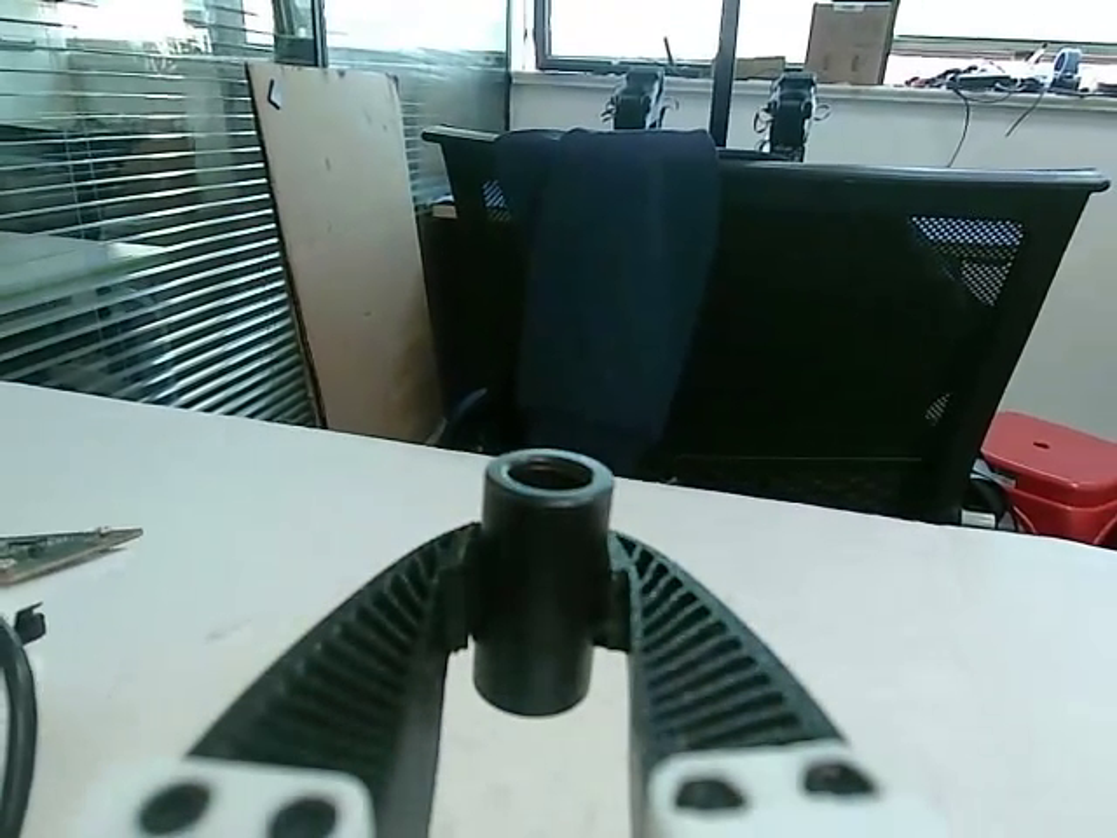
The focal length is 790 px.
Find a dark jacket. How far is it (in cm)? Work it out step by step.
Pixel: (611, 281)
Edges: (526, 302), (700, 302)
Span in the image = 700 - 526 = 174 px
True span ≈ 15.2 cm
Depth = focal length · true span / span in the image = 790 · 15.2 / 174 = 69.0 cm
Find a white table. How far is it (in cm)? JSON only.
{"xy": [978, 648], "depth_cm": 33.4}
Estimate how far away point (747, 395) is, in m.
0.757
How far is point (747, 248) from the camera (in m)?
0.665
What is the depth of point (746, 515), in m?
0.428
